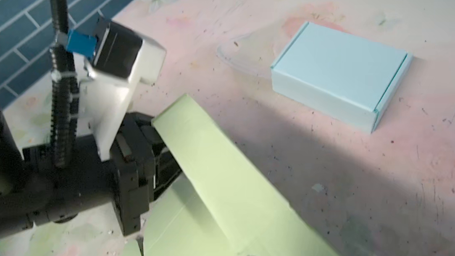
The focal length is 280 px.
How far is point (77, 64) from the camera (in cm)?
21.2
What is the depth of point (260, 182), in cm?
18.6
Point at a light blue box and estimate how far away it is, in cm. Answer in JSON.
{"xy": [338, 72], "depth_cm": 37.2}
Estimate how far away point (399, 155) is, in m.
0.34
